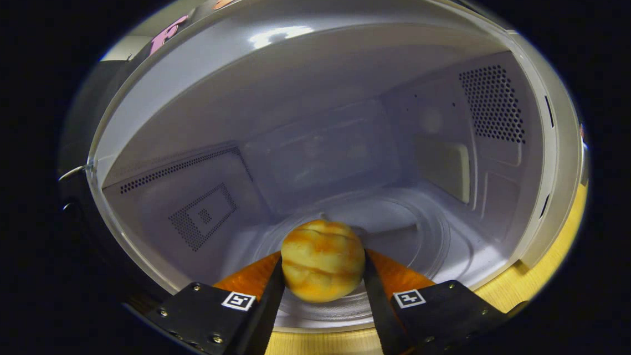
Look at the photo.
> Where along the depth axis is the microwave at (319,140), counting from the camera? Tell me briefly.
Maybe 28.7 cm.
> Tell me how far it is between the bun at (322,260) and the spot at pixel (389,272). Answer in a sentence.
The distance is about 4.5 cm.
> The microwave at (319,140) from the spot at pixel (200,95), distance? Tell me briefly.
Around 21.4 cm, point to point.
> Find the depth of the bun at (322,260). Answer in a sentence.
I'd say 10.5 cm.
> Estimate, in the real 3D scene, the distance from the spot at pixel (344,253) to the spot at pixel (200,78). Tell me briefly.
About 15.0 cm apart.
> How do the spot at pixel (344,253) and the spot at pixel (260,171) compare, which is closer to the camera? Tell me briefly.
Should be the spot at pixel (344,253).
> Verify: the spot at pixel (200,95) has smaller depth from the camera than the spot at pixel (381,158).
yes
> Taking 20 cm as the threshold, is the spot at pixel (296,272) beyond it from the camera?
no
